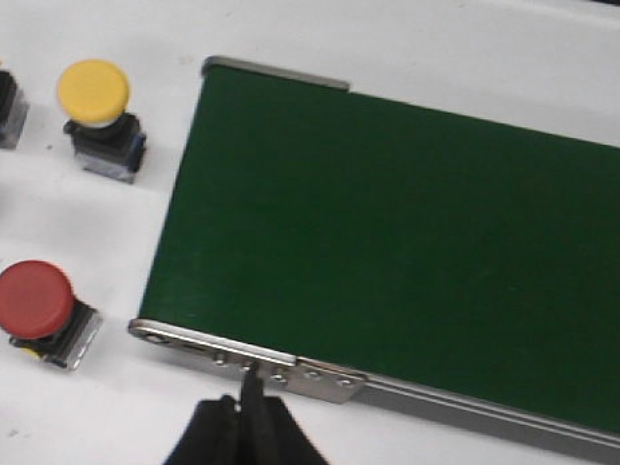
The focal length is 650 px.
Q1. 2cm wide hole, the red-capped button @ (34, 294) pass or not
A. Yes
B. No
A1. B

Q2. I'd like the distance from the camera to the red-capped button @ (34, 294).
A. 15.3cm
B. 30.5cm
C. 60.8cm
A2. B

